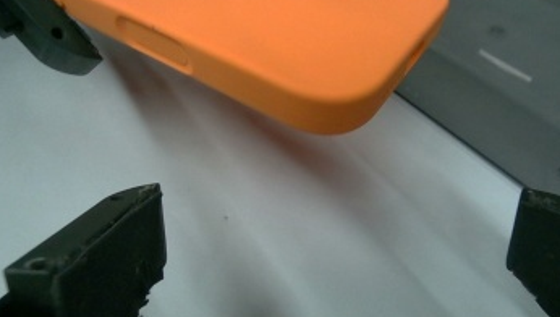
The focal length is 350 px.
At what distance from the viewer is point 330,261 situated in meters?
0.123

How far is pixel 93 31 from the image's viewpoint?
21.6 centimetres

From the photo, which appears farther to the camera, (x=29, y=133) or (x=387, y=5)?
(x=29, y=133)

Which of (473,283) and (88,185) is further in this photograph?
(88,185)

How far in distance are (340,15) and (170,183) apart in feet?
0.317

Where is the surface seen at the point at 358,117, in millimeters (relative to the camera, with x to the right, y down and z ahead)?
(17, -9, 74)

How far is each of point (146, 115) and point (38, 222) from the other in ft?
0.207

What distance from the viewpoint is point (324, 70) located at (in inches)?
2.90

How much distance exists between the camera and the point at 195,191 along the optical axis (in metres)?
0.145

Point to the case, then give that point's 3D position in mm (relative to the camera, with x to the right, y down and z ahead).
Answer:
(282, 33), at (1, -28, 81)

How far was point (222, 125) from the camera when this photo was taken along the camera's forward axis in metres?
0.165

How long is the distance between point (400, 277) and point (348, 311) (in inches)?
0.86

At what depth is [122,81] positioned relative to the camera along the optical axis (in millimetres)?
188

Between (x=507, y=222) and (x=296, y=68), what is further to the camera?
(x=507, y=222)

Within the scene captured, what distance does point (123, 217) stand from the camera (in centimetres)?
6.6

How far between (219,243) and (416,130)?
9.8 centimetres

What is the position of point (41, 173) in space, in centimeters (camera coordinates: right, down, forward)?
(-10.2, 0.7, 15.5)

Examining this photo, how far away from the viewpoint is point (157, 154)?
0.517 feet
